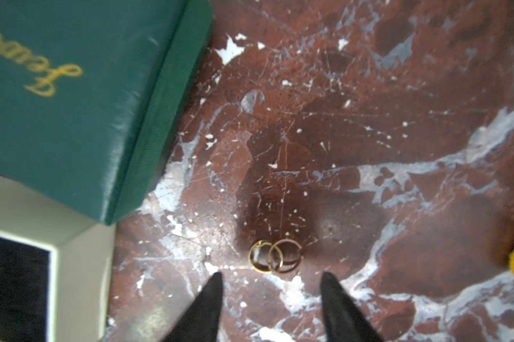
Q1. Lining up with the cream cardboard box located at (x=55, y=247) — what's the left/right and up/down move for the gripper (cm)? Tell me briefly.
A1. It needs 8.6 centimetres to the left and 2.7 centimetres up.

